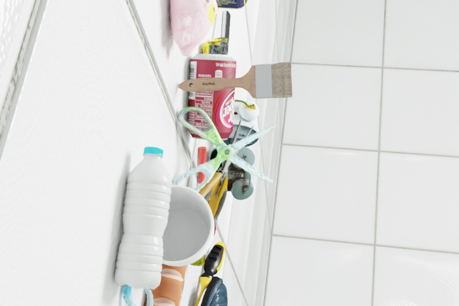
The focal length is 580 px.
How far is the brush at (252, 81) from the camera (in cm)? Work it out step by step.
Edges: (178, 85), (291, 81)
Actual size parallel to the image plane ≈ 14.3 cm
Size in pixels = √((291 - 178)² + (85 - 81)²) = 113 px
Distance = focal length × actual size / size in pixels = 580 × 14.3 / 113 = 73.4 cm
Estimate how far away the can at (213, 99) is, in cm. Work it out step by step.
Edges: (226, 55), (222, 138)
Actual size parallel to the image plane ≈ 11.5 cm
Size in pixels = √((226 - 222)² + (138 - 55)²) = 83 px
Distance = focal length × actual size / size in pixels = 580 × 11.5 / 83 = 80.4 cm
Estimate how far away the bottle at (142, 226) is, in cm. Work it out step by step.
Edges: (153, 146), (136, 288)
Actual size parallel to the image plane ≈ 13.8 cm
Size in pixels = √((153 - 136)² + (288 - 146)²) = 143 px
Distance = focal length × actual size / size in pixels = 580 × 13.8 / 143 = 56.0 cm
